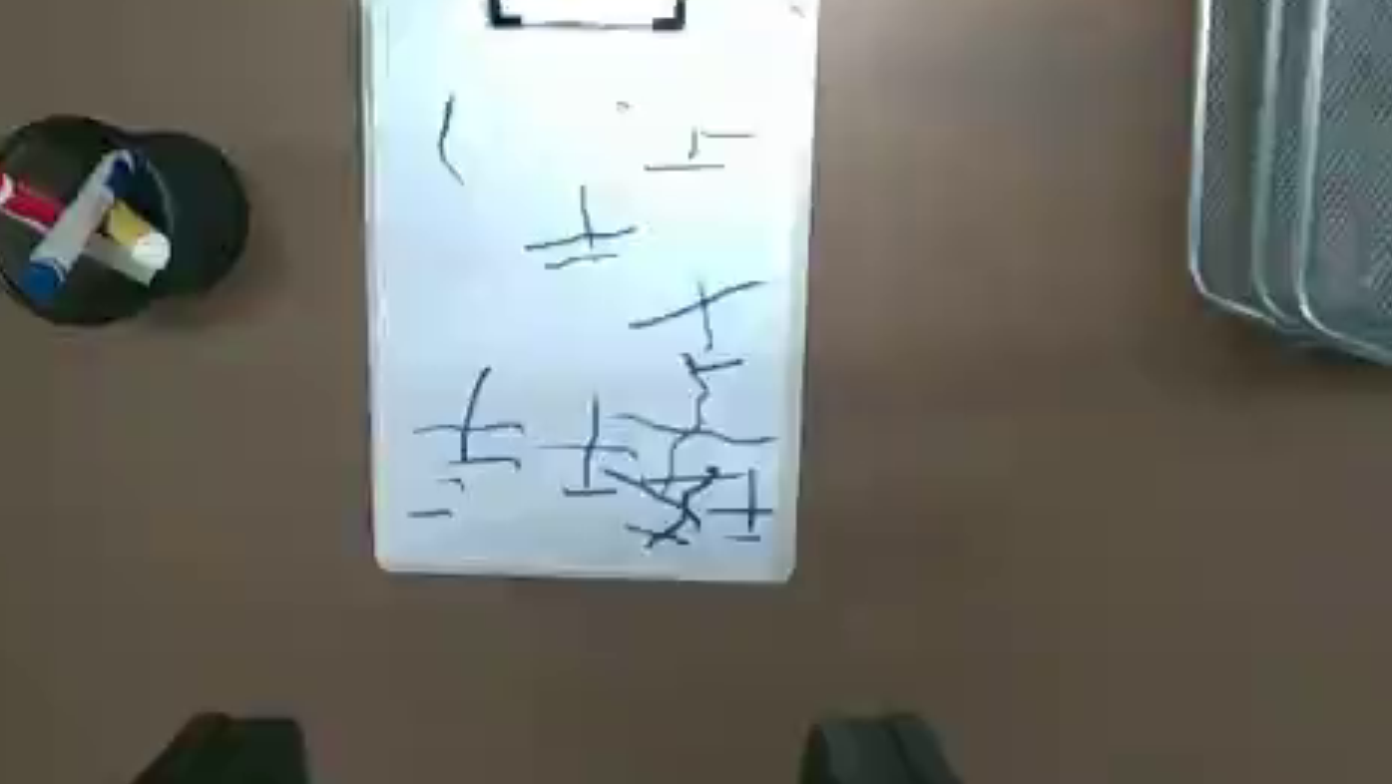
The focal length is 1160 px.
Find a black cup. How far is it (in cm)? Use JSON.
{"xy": [187, 187], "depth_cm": 51.6}
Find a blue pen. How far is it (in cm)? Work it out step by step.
Location: (67, 237)
Endpoints: (30, 294), (122, 150)
Apparent size = √((122 - 30)² + (294 - 150)²) = 171 px
True size ≈ 7.4 cm
Depth = focal length · true size / apparent size = 1160 · 7.4 / 171 = 50.2 cm
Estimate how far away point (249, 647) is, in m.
0.633
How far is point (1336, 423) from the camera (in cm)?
58.7
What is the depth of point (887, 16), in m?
0.557
